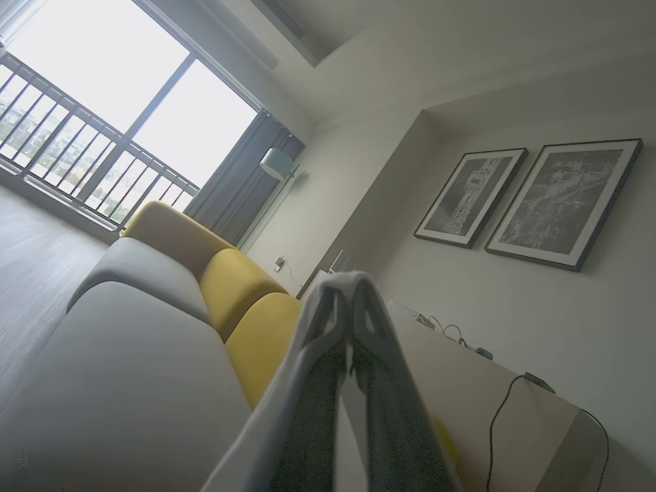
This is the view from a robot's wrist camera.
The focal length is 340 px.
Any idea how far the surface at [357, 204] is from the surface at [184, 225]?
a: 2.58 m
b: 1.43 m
b: 1.43 m
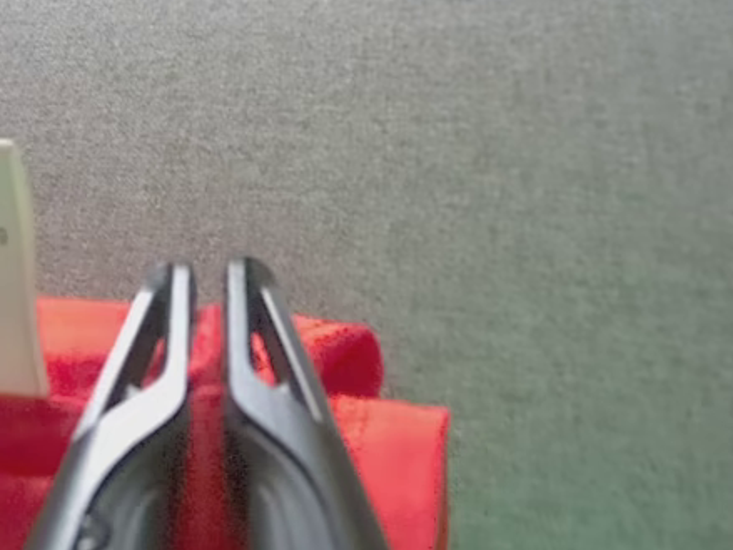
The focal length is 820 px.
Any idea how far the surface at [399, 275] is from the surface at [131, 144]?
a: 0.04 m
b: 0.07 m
b: 0.07 m
